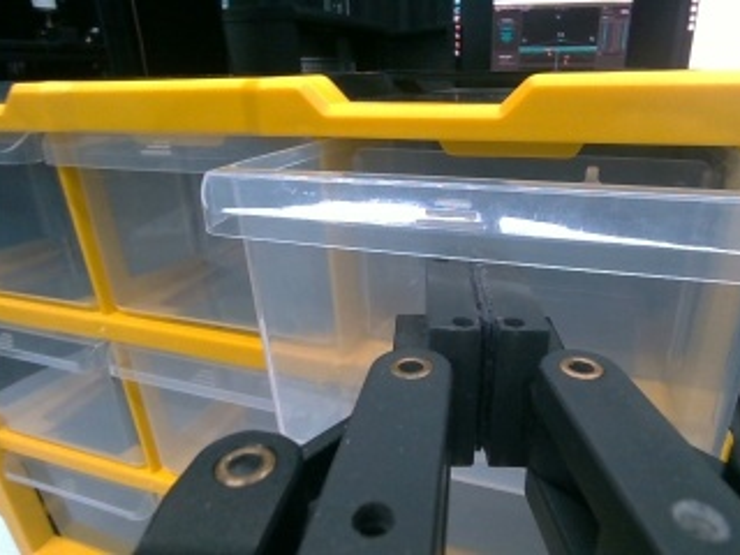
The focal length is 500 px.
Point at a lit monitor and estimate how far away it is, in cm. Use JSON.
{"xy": [563, 35], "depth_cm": 140.4}
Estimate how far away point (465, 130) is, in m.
0.137
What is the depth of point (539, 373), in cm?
7.5
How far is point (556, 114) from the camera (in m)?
0.129
